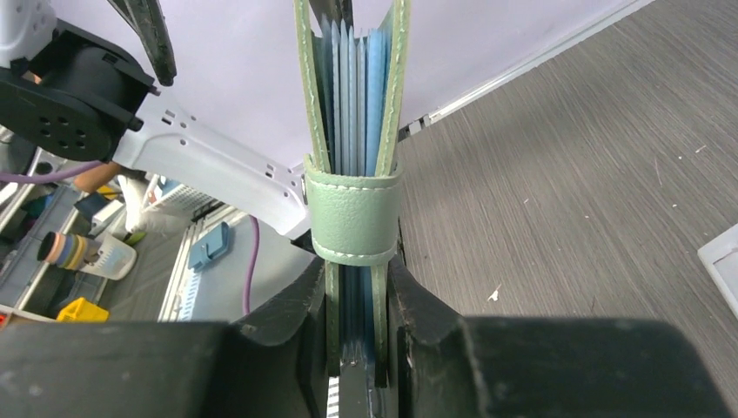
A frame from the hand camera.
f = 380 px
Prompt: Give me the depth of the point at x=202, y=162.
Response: That's 34.7 centimetres.

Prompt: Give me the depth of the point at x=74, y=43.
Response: That's 29.6 centimetres.

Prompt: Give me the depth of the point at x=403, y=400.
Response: That's 8.3 centimetres.

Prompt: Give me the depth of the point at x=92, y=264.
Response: That's 303.7 centimetres.

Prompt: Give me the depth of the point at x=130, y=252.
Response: That's 324.3 centimetres.

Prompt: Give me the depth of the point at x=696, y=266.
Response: That's 31.9 centimetres.

